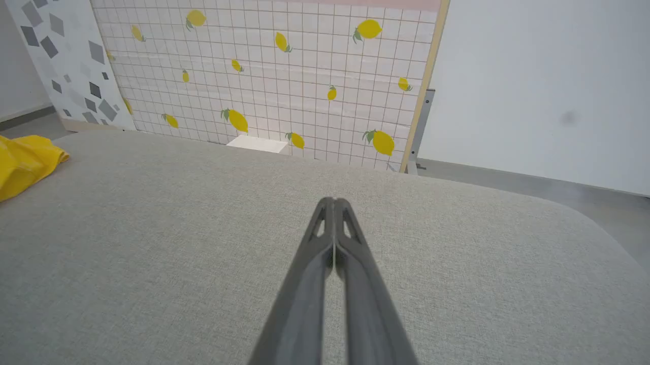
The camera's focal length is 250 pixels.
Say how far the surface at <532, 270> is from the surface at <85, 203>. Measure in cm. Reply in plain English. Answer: From the surface at <532, 270> to the surface at <85, 203> it is 57.7 cm.
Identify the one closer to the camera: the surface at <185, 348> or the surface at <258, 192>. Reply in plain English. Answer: Of the surface at <185, 348> and the surface at <258, 192>, the shallower in depth is the surface at <185, 348>.
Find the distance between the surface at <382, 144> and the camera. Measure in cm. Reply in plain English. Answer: The camera is separated from the surface at <382, 144> by 91.3 cm.
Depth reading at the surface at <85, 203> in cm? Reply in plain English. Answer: The surface at <85, 203> appears at a camera distance of 32.9 cm.
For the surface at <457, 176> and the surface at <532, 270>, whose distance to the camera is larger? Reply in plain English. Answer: Looking at the surface at <457, 176> and the surface at <532, 270>, the one further back is the surface at <457, 176>.
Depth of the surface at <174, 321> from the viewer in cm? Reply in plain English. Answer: The estimated depth of the surface at <174, 321> from the camera is 21.2 cm.
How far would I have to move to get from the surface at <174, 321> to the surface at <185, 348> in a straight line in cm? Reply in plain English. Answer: Straight-line distance, the surface at <174, 321> to the surface at <185, 348>: 2.7 cm.
